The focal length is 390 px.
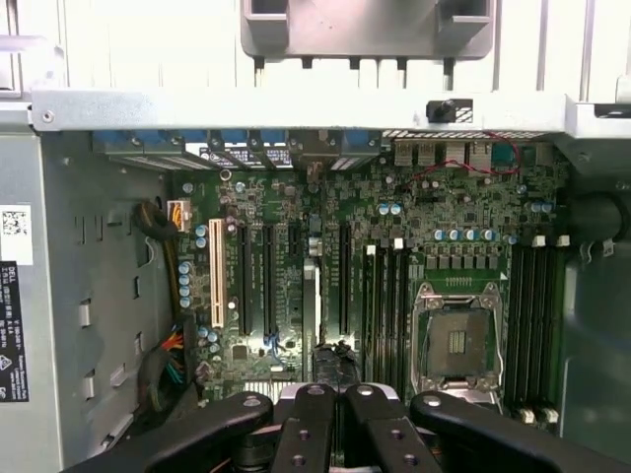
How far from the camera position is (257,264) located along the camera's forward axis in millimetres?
316

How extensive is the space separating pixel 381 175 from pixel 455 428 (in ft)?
0.793

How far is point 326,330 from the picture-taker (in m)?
0.320

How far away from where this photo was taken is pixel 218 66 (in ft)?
1.049

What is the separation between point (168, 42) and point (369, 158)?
0.215m

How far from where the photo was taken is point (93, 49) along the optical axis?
318 millimetres

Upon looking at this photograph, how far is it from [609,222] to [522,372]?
0.463ft

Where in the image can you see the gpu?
[312,305]

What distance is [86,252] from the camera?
0.650ft

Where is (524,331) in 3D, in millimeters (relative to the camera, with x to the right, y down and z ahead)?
(177, 77, 326)

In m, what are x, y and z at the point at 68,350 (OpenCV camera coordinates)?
(-0.117, 0.052, 0.183)

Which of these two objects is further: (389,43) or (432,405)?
(389,43)

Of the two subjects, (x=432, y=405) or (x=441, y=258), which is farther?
(x=441, y=258)

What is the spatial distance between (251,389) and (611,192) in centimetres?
31.2

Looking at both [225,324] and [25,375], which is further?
[225,324]

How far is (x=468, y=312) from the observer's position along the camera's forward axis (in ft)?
1.059

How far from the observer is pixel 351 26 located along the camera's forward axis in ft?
1.035

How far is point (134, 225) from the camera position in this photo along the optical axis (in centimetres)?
25.4
